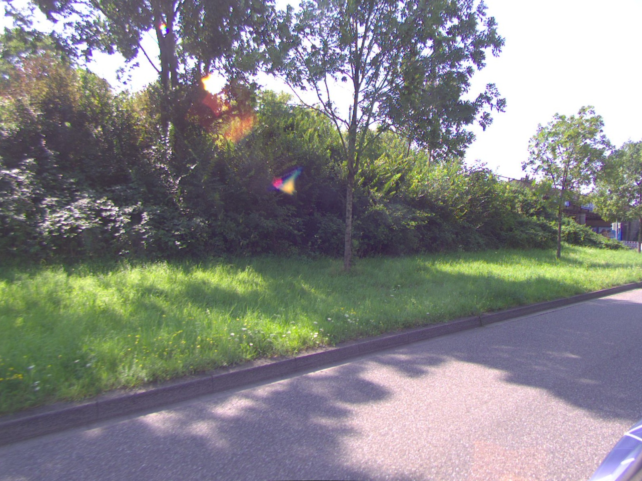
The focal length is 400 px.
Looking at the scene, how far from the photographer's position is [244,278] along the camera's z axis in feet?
28.6

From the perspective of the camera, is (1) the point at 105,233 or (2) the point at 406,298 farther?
(1) the point at 105,233

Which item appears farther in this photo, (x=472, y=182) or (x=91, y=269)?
(x=472, y=182)

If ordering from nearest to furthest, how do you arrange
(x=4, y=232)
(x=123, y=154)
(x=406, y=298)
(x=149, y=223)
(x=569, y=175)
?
(x=406, y=298) < (x=4, y=232) < (x=149, y=223) < (x=123, y=154) < (x=569, y=175)

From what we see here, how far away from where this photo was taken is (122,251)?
30.8 ft

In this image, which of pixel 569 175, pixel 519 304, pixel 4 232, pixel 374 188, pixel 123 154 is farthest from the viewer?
pixel 569 175

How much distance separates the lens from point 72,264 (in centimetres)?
864

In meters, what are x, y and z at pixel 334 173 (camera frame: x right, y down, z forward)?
(0.52, -2.49, 15.42)

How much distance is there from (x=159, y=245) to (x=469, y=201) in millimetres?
15666

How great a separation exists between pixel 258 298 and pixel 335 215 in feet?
26.5

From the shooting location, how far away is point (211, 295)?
7232 mm

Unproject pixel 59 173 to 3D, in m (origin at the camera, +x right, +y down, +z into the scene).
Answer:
(-7.34, -1.81, 11.14)

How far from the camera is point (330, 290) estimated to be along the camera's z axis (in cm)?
856

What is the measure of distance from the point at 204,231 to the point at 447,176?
1131 cm

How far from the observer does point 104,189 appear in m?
12.3

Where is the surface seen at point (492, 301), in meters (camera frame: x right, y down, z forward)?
(3.29, 1.12, 7.70)

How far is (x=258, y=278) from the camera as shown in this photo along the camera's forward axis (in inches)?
350

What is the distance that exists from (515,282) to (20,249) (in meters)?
11.7

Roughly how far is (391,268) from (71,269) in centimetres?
801

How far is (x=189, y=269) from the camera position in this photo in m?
9.44

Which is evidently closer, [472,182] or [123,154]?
[123,154]

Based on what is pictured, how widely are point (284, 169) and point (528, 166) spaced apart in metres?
13.8

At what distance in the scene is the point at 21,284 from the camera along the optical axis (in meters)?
6.37
